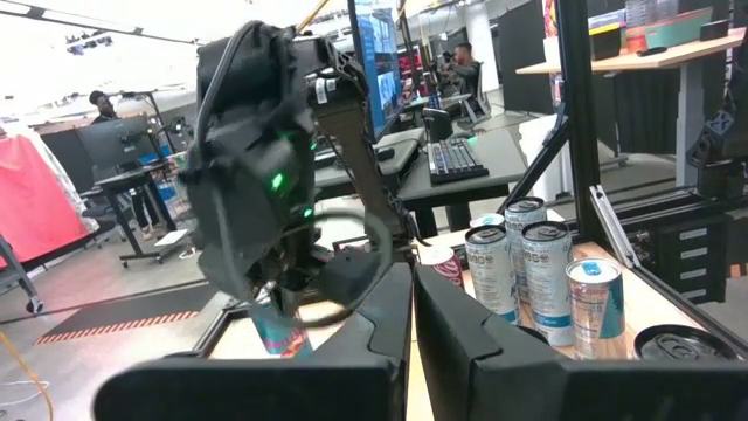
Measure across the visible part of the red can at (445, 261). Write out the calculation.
Physical size ≈ 6.9 cm
Endpoints: (421, 247), (461, 271)
Size in pixels = √((461 − 421)² + (271 − 247)²) = 47 px
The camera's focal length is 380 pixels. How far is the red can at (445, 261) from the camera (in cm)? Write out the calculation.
Distance = focal length × physical size / size in pixels = 380 × 6.9 / 47 = 55.8 cm
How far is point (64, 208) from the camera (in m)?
4.93
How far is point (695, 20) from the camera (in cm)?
213.2
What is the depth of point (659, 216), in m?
0.68
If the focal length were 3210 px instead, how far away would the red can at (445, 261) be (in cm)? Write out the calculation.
Distance = focal length × physical size / size in pixels = 3210 × 6.9 / 47 = 471.3 cm
